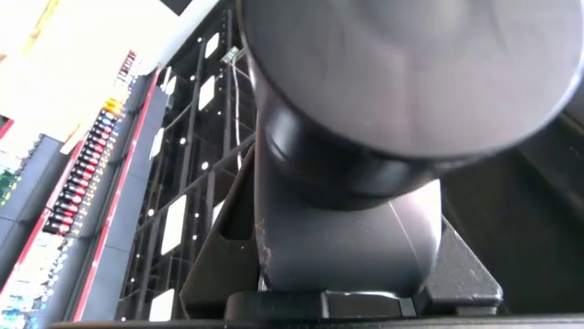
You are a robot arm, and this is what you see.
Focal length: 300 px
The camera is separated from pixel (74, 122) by 81.9 cm.
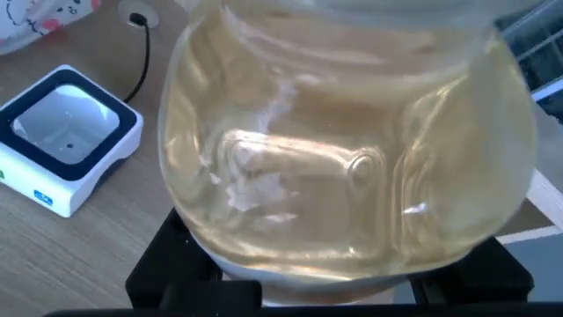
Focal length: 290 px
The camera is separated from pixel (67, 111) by 26.8 cm.
